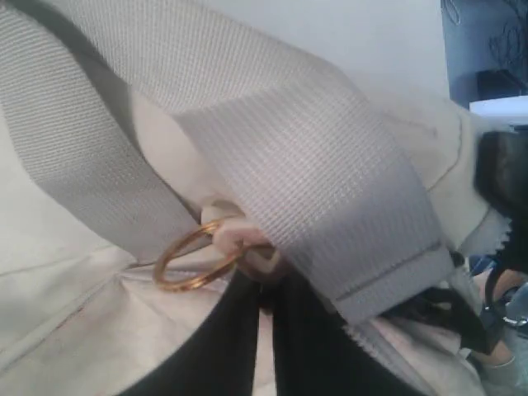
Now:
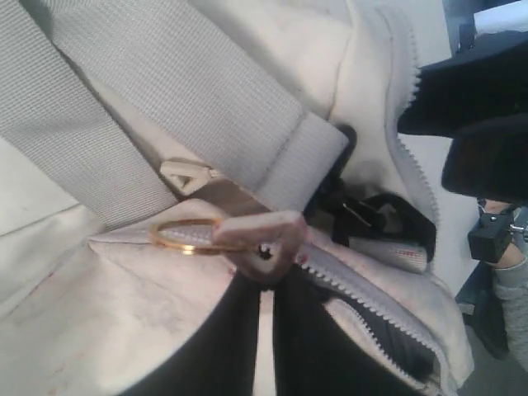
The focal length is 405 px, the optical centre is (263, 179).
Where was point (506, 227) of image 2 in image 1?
[500, 320]
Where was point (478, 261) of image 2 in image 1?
[468, 353]
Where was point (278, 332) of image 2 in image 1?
on the gripper
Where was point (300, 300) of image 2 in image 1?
on the gripper
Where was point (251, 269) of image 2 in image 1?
on the gripper
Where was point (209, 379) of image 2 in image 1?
on the gripper
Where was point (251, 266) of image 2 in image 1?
on the gripper
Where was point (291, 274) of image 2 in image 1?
on the gripper
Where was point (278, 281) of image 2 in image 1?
on the gripper
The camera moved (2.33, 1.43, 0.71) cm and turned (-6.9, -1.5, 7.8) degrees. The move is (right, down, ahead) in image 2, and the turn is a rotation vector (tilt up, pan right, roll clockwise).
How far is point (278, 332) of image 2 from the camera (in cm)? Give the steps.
Match in image 1: it moves with the camera, so can't triangulate
Depth ≈ 9.4 cm
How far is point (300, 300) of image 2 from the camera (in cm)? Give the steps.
Match in image 1: it moves with the camera, so can't triangulate
Depth ≈ 9.3 cm
